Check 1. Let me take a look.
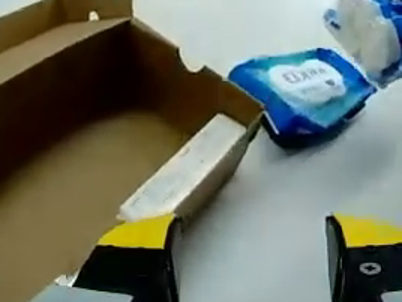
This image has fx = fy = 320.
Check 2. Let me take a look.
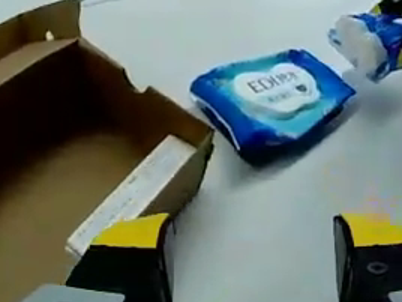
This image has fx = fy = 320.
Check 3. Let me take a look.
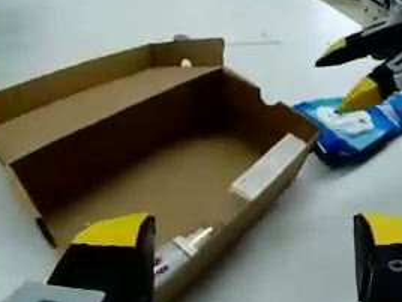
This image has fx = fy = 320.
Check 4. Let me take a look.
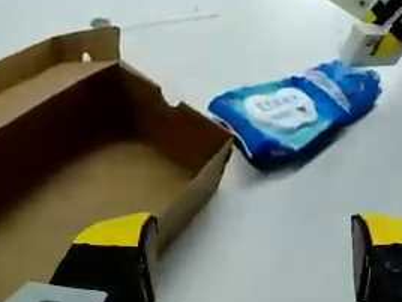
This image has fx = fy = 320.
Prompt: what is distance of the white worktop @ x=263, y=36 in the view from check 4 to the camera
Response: ~23.3 in.

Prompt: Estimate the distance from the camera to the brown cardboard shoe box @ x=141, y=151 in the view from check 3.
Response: ~14.8 in.

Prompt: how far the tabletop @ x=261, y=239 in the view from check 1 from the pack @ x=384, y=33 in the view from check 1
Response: ~8.0 in.

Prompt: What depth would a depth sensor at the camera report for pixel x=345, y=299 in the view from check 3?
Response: ~11.2 in.

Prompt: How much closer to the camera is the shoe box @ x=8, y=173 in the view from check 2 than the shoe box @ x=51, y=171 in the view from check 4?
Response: 2.2 in.

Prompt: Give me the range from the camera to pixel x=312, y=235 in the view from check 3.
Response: ~13.5 in.

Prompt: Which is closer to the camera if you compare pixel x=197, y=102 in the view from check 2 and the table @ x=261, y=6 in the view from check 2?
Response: Pixel x=197, y=102 in the view from check 2.

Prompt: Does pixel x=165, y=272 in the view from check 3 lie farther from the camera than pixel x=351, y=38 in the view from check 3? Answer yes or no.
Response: No.

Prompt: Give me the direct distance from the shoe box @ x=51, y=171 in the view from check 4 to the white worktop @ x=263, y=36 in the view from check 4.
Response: ~18.5 in.

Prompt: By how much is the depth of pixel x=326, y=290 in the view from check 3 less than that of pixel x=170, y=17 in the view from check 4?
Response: 11.3 in.

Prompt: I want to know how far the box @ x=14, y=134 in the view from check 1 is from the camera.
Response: ~9.4 in.

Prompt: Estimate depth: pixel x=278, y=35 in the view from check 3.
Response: ~28.4 in.

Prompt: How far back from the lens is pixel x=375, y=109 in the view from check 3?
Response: ~19.2 in.

